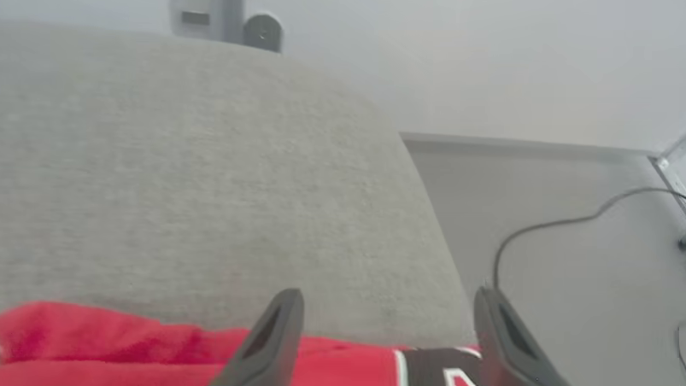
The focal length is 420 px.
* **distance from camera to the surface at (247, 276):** 0.21 m.
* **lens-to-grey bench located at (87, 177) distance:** 0.23 m.
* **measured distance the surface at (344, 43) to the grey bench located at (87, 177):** 0.44 m.
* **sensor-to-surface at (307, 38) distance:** 0.58 m.
